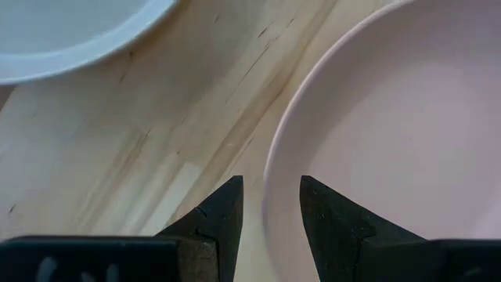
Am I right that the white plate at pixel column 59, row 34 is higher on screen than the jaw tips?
yes
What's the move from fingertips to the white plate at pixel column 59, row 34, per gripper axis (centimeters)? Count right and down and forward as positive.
(-9.3, -6.3, +2.0)
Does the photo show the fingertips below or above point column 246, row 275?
above
